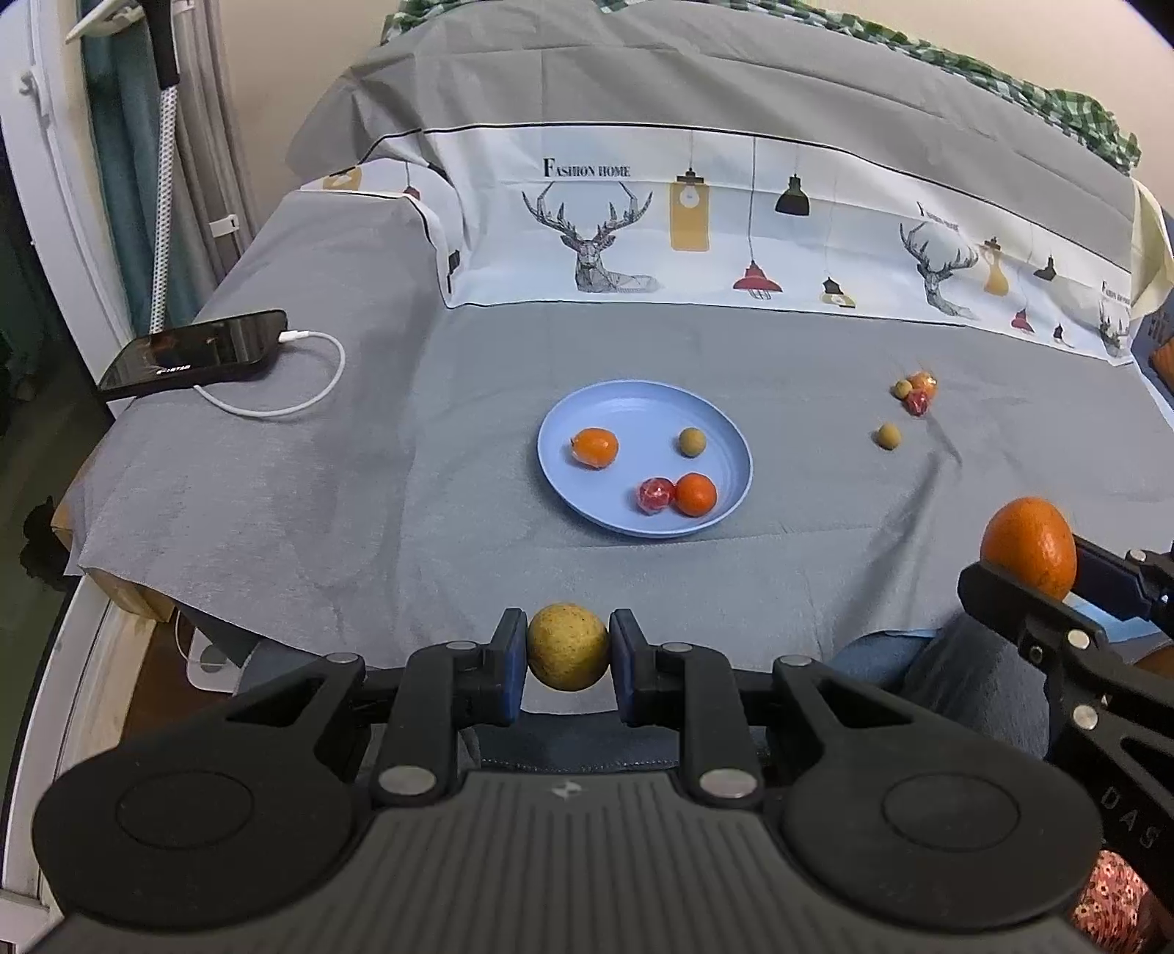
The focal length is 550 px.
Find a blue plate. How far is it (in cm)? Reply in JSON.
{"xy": [587, 410], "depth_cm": 54.5}
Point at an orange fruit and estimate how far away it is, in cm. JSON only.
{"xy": [594, 448], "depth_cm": 49.2}
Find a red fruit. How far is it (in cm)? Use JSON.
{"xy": [656, 495], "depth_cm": 46.0}
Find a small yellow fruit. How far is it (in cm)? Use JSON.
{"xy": [566, 646], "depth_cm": 12.8}
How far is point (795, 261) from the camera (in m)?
0.769
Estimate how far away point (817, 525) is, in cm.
47.3
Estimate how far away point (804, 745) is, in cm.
7.2
